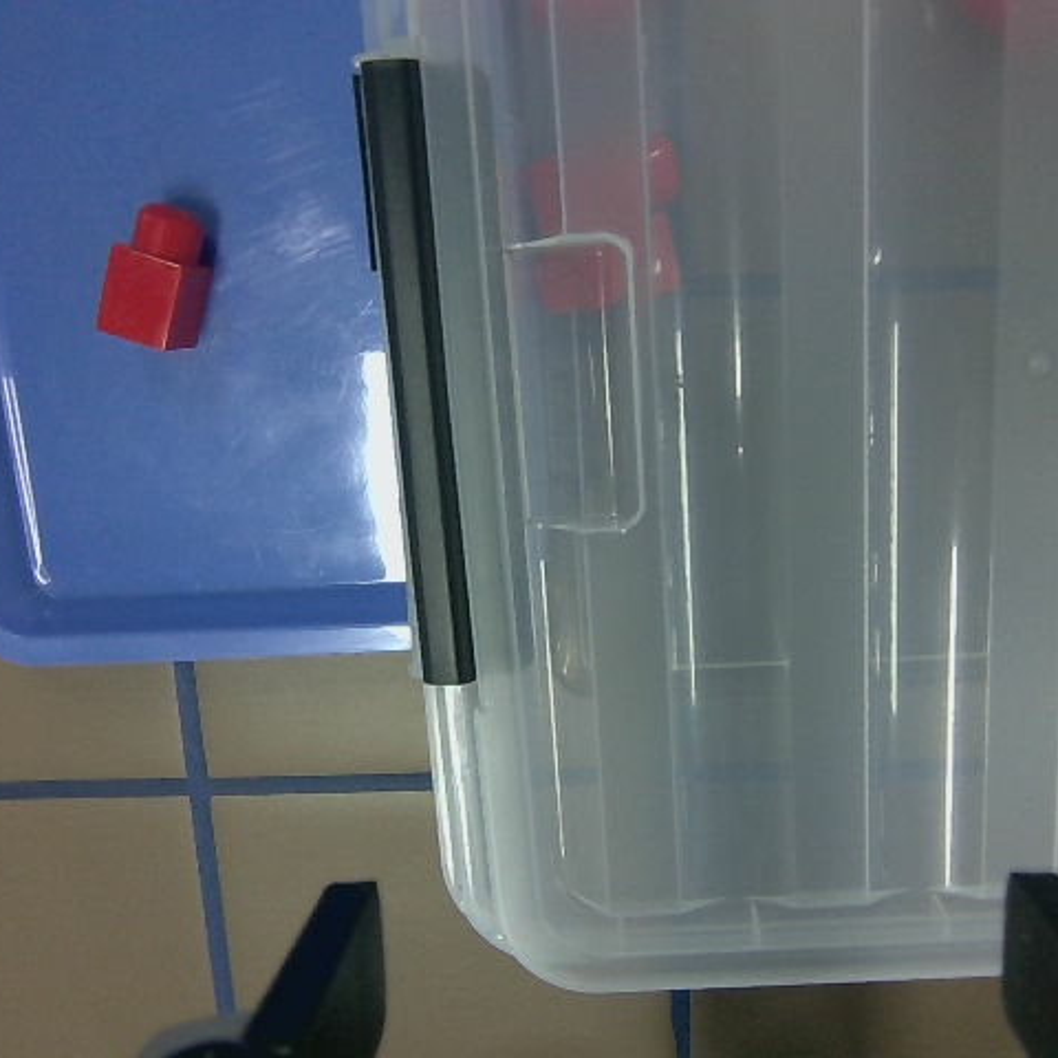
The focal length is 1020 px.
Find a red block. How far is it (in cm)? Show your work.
Location: (157, 281)
Opposite edges: (145, 344), (172, 208)
Apparent size = √((172 − 145)² + (344 − 208)²) = 139 px
Actual size ≈ 5.7 cm
Distance from the camera = focal length × actual size / apparent size = 1020 × 5.7 / 139 = 41.8 cm
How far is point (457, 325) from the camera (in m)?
0.277
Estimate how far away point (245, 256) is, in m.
0.436
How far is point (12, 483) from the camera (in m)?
0.456
